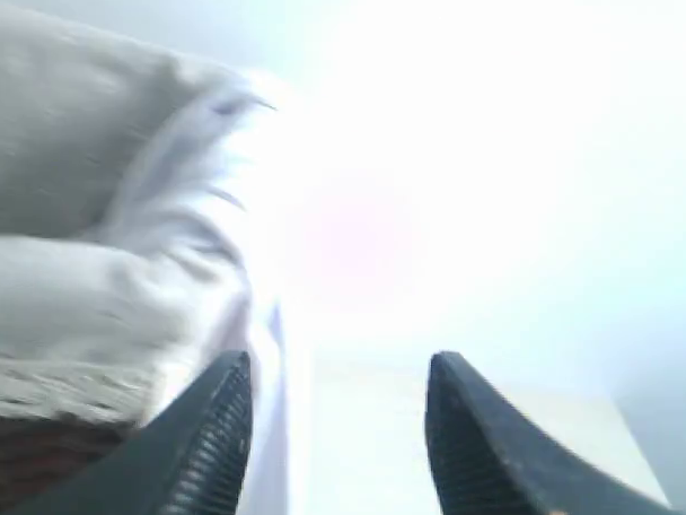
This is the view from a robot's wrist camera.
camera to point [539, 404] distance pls About 0.68 m.
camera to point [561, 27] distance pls About 0.46 m.
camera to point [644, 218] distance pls About 0.57 m.
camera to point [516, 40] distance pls About 0.46 m.
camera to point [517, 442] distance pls About 0.08 m.
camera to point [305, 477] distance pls About 0.52 m.
